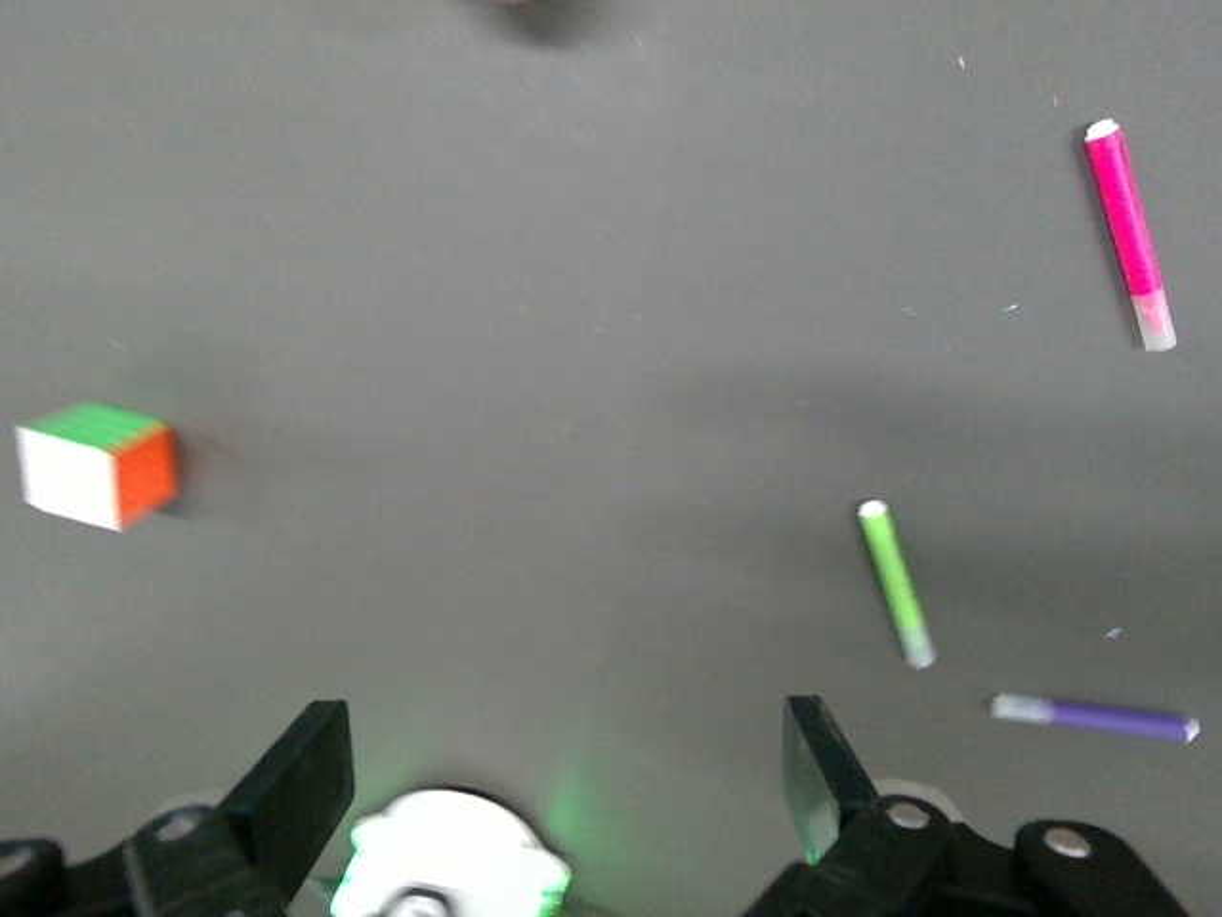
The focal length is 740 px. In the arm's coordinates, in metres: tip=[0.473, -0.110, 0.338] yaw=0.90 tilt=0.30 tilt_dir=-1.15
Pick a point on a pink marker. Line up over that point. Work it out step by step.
Pink marker: pixel (1104, 138)
Spot straight below the gripper: (671, 385)
Error right in the picture ≈ 0.227 m
Error up in the picture ≈ 0.140 m
Picture right, in the arm's axes = (cos(yaw), sin(yaw)) = (cos(0.90), sin(0.90)) = (0.622, 0.783)
Picture up, in the arm's axes = (-sin(yaw), cos(yaw)) = (-0.783, 0.622)
Move = error right × picture right + error up × picture up = 0.227 × (0.622, 0.783) + 0.140 × (-0.783, 0.622) = (0.032, 0.265) m
New position = tip + move = (0.473, -0.110) + (0.032, 0.265) = (0.505, 0.155) m
Length of the move = √(0.032² + 0.265²) = 0.267 m
Lined up before moving (within 0.02 m)? 0.267 ≥ 0.02, so no
